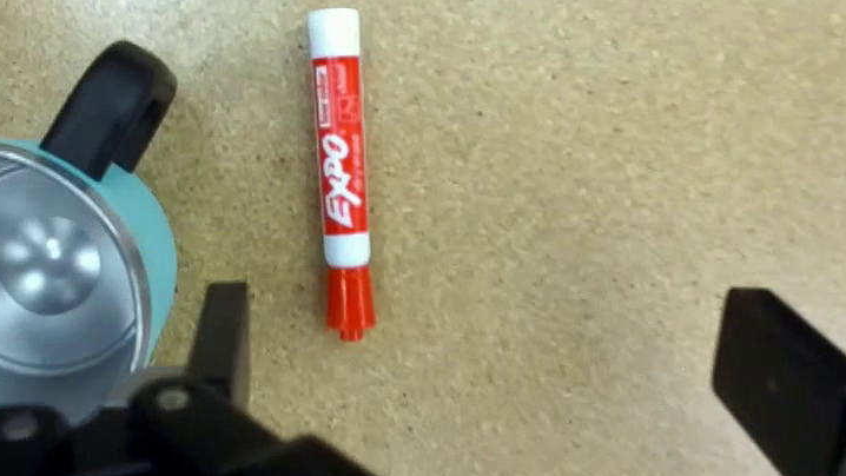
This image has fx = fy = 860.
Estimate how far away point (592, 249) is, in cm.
33.9
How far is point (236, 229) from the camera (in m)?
0.33
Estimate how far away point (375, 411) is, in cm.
33.5
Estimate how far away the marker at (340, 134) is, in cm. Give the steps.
True span ≈ 12.1 cm
Edge pixels: (332, 8), (353, 341)
Apparent span = √((353 − 332)² + (341 − 8)²) = 334 px
Depth = focal length × true span ÷ apparent span = 860 × 12.1 ÷ 334 = 31.2 cm
